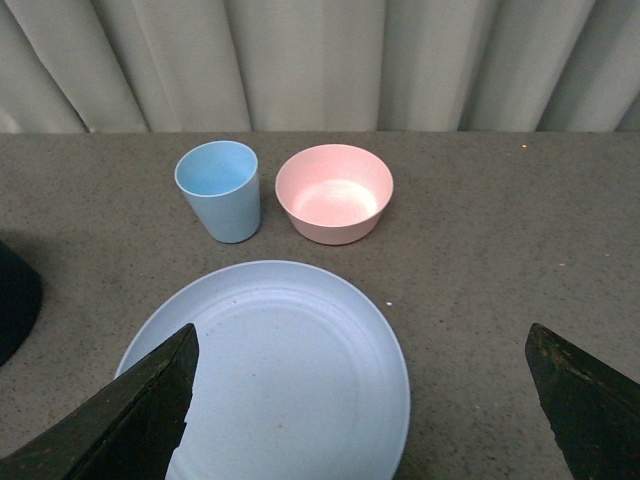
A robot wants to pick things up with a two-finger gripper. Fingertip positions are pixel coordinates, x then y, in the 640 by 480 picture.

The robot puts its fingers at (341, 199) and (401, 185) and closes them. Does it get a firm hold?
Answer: Yes

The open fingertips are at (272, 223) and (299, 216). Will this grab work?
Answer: No

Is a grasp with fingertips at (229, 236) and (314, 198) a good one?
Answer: No

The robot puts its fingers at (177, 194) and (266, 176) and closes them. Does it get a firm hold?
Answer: Yes

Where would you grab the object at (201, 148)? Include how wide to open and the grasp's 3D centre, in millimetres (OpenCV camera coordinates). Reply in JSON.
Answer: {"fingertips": [[177, 202], [267, 178]], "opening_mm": 90, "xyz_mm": [-95, -54, 391]}

